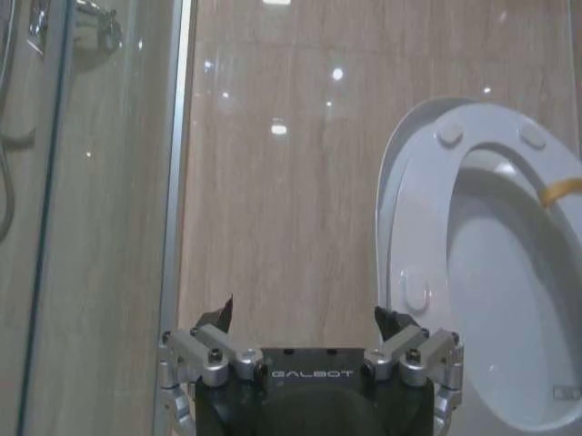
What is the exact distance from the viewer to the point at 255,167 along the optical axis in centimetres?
72.8

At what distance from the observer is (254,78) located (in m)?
0.751

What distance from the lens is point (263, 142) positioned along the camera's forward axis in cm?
73.3

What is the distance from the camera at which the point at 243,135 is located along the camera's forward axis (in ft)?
2.408
